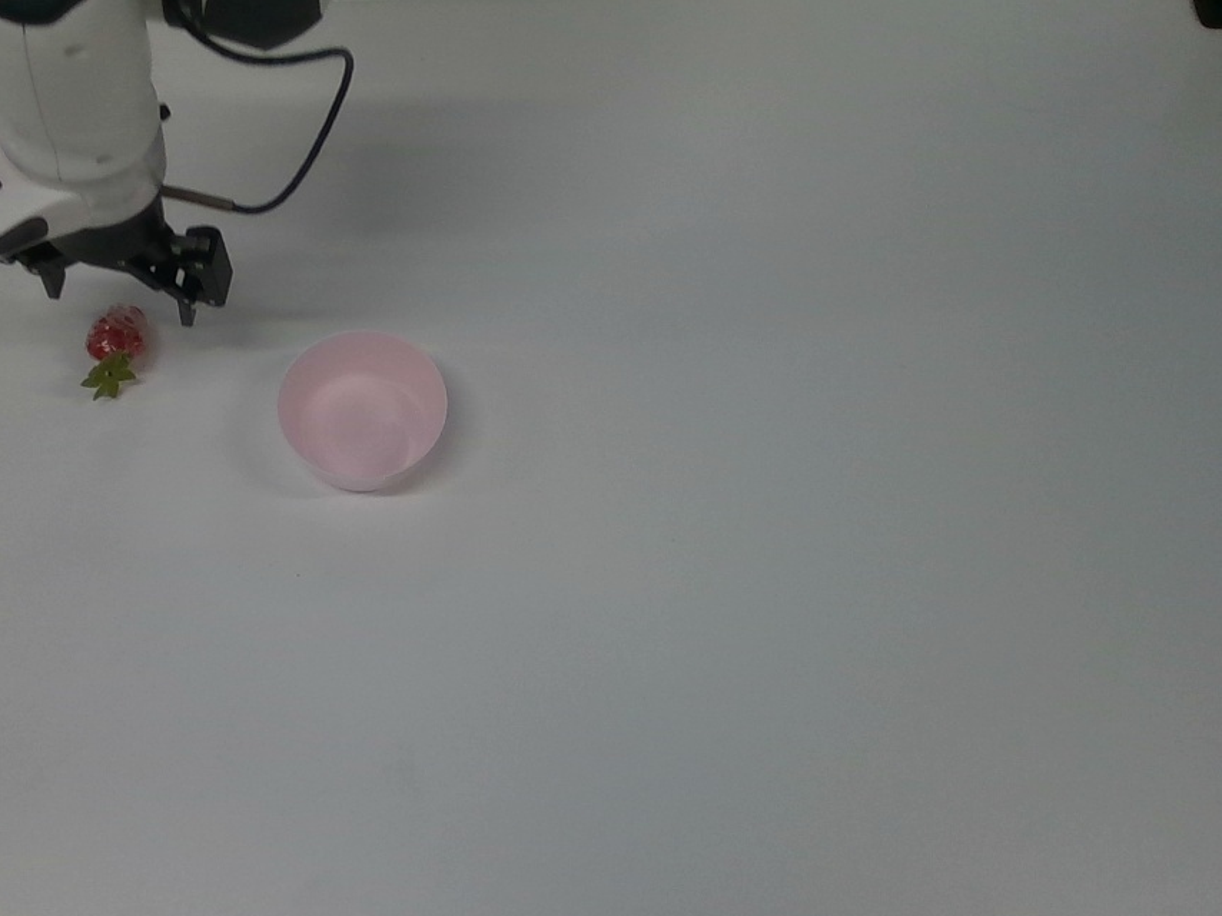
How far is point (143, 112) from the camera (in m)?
0.676
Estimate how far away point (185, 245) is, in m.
0.809
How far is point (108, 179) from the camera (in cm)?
68.8
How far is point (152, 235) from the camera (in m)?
0.782
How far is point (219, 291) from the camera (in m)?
0.847
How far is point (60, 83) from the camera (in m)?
0.608
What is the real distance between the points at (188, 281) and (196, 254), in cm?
5.5
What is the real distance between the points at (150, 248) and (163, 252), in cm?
0.9
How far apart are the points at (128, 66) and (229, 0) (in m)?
0.071
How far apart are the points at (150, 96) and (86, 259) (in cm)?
12.9
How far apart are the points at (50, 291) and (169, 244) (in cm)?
12.4
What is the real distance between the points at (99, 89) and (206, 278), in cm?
21.4
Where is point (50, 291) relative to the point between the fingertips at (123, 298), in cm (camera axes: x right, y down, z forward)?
-4.5, -0.2, -1.8
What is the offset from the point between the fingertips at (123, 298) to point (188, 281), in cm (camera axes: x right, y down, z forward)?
5.5, -0.6, -4.2
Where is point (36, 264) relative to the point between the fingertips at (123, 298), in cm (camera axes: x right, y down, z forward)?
-4.4, -1.6, -5.3
